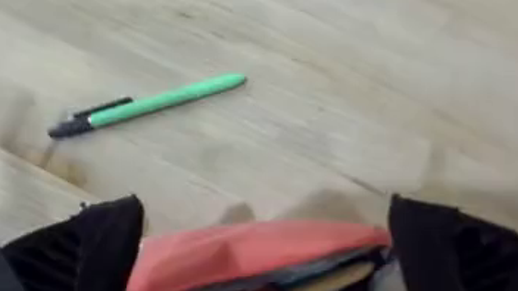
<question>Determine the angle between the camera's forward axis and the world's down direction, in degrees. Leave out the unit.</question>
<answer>11</answer>
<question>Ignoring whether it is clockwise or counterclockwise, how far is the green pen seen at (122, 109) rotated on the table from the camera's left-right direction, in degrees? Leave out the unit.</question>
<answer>15</answer>
